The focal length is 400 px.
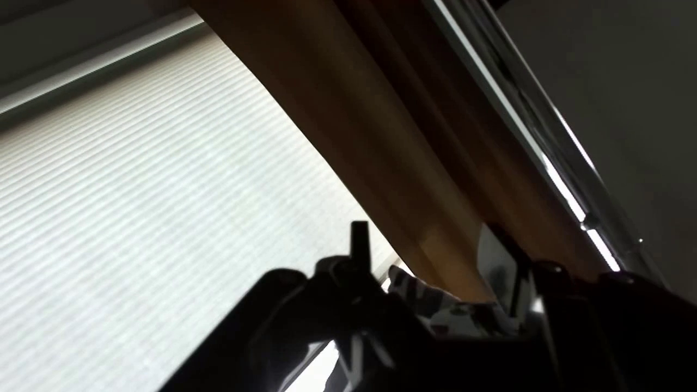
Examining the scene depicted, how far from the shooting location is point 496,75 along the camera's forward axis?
0.241m

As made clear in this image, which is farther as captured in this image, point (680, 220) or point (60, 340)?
point (680, 220)

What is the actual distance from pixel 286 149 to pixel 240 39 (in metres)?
0.285

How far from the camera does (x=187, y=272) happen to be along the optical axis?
907 mm

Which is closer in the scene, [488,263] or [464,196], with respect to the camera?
[488,263]

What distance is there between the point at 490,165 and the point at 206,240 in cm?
80.0

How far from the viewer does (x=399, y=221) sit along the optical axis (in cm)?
106.3

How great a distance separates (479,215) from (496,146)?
0.728 ft

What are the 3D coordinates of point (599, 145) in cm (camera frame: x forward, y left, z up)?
(140.3, -87.2, 18.4)

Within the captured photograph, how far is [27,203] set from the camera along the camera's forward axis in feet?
2.707

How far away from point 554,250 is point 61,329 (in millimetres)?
1277

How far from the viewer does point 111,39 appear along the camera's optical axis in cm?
96.1

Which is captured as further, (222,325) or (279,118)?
(279,118)

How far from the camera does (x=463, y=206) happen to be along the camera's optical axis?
103.9 centimetres

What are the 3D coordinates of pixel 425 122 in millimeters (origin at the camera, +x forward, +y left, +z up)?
(1042, -194, 197)

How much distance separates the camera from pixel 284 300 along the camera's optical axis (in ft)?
0.351

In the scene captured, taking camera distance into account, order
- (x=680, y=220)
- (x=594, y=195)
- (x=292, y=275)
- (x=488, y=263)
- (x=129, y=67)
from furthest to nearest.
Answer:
1. (x=680, y=220)
2. (x=129, y=67)
3. (x=594, y=195)
4. (x=488, y=263)
5. (x=292, y=275)

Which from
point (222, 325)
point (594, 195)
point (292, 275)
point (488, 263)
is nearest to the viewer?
point (222, 325)

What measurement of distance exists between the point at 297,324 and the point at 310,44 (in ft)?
3.039

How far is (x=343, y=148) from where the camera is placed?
0.994m

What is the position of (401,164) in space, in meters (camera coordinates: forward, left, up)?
(1.015, -0.128, 0.083)

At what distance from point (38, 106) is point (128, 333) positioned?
1.739 feet

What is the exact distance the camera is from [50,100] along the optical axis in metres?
0.883
